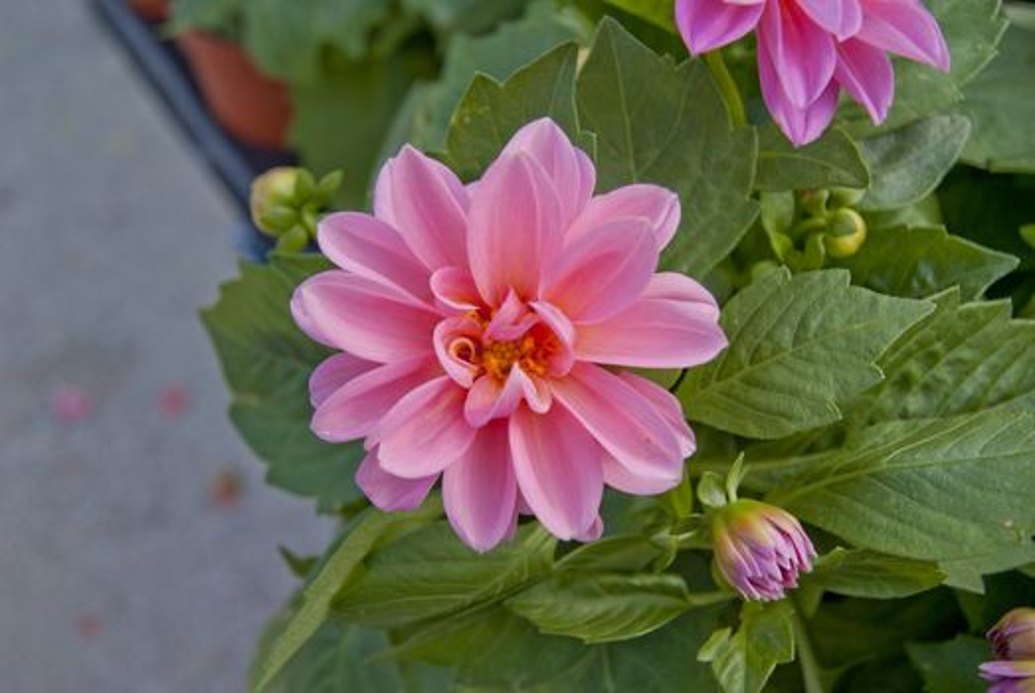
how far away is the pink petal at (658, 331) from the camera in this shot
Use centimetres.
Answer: 45.1 cm
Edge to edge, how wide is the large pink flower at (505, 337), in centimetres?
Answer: 9.1 cm
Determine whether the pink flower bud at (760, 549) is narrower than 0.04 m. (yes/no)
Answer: yes
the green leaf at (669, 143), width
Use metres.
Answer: 0.038 m
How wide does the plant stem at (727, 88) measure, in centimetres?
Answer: 0.5 cm
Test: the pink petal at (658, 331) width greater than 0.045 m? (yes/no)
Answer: no
